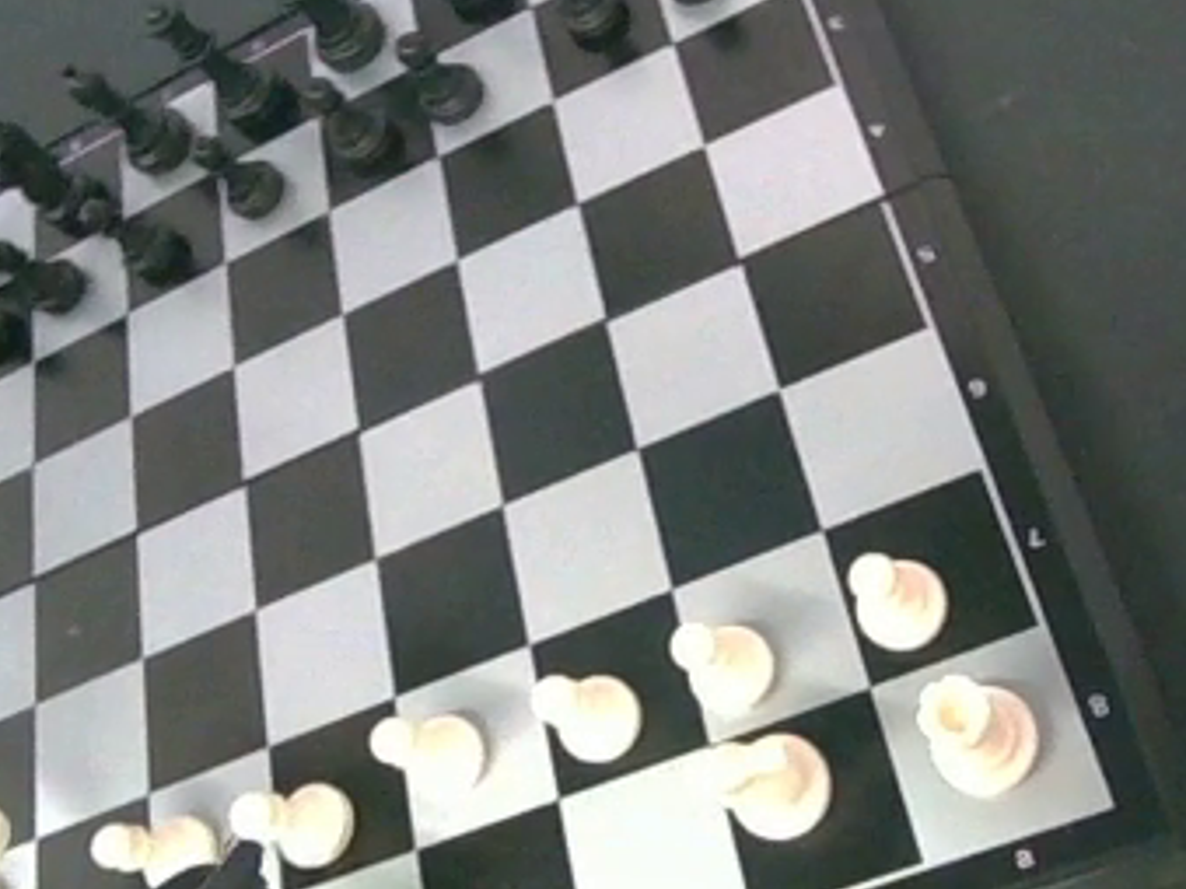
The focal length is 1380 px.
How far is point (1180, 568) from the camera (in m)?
0.245
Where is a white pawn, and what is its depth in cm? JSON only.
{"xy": [725, 663], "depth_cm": 24.4}
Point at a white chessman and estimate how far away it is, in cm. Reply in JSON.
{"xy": [897, 593], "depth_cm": 23.0}
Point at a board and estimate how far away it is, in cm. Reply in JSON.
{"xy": [655, 348], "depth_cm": 28.6}
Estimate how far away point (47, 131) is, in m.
0.419
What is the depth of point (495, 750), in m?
0.264
